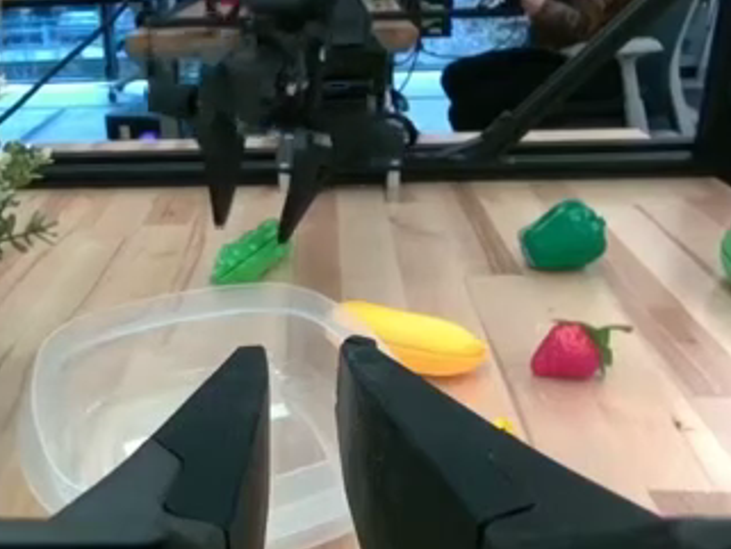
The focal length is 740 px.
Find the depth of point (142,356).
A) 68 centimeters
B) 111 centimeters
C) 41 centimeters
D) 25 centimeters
C) 41 centimeters

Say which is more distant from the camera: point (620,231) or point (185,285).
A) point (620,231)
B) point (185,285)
A) point (620,231)

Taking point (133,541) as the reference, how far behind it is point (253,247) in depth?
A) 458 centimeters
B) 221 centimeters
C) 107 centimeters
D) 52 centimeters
D) 52 centimeters

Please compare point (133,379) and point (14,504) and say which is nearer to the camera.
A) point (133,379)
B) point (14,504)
B) point (14,504)

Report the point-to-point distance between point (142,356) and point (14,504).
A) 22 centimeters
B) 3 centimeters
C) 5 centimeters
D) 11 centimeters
D) 11 centimeters

